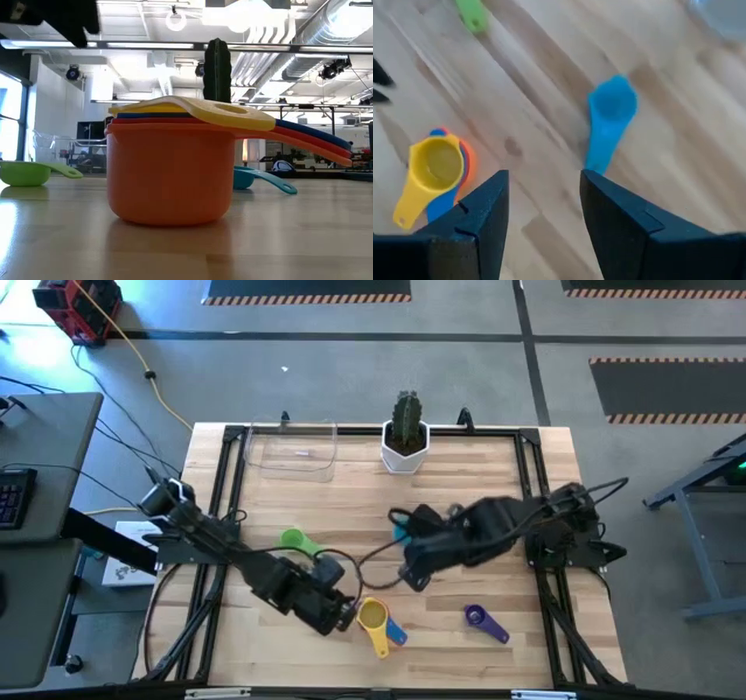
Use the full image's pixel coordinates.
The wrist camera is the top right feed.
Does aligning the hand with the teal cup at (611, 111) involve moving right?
Yep.

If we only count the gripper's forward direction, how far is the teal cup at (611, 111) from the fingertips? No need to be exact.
11 inches.

